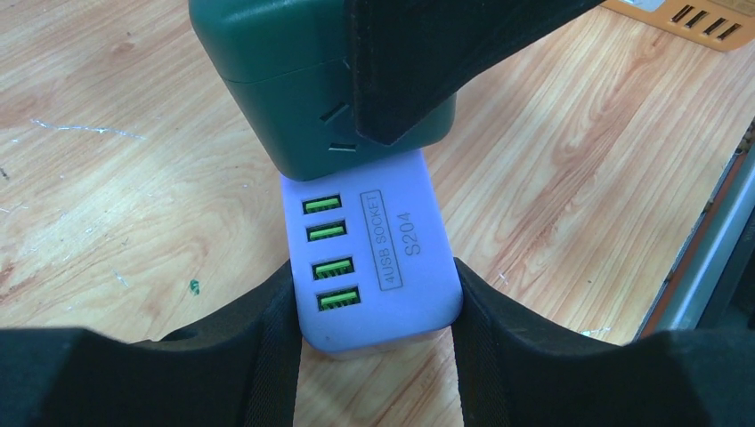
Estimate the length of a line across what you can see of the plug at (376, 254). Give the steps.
Real size ≈ 4.7 cm
Edge pixels: (292, 271), (447, 240)
Size in pixels = √((447 - 292)² + (271 - 240)²) = 158 px
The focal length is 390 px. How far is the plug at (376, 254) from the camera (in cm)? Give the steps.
Distance = focal length · real size / size in pixels = 390 · 4.7 / 158 = 11.6 cm
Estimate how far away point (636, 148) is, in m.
0.206
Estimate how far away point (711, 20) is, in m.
0.225
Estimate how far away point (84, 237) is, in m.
0.147
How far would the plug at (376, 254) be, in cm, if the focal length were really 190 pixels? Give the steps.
Distance = focal length · real size / size in pixels = 190 · 4.7 / 158 = 5.7 cm
